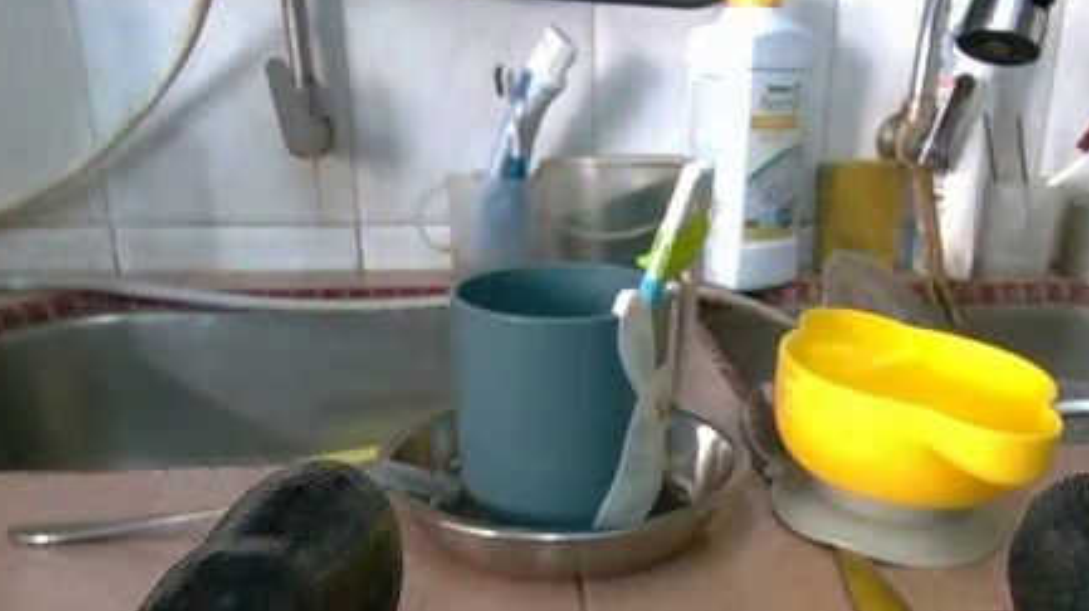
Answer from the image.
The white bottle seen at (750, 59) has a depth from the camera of 0.701 m.
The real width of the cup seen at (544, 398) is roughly 0.063 m.
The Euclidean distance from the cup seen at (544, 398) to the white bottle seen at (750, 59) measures 0.456 m.
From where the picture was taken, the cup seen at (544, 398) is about 0.341 m away.
